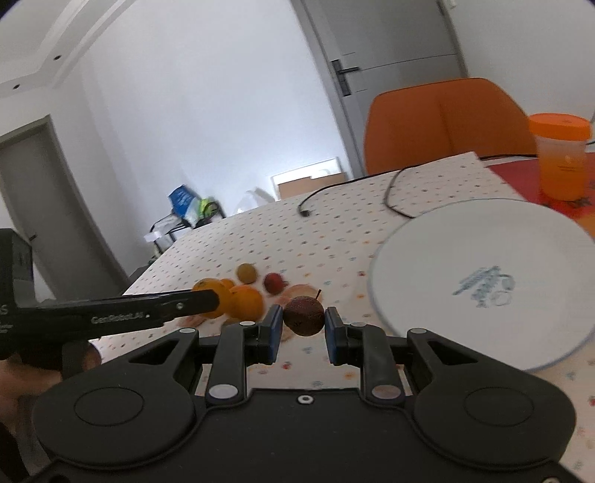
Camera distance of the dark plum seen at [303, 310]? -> 12.4 cm.
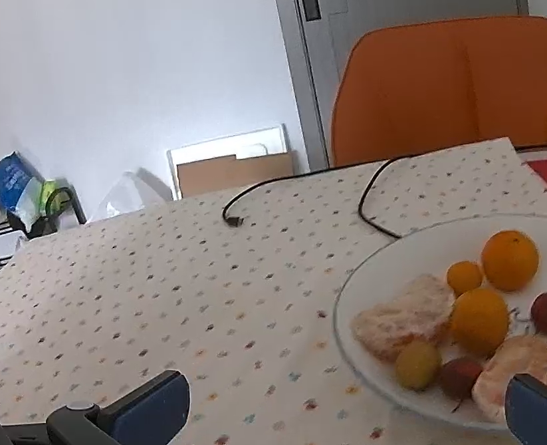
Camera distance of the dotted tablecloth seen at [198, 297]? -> 40.7 cm.
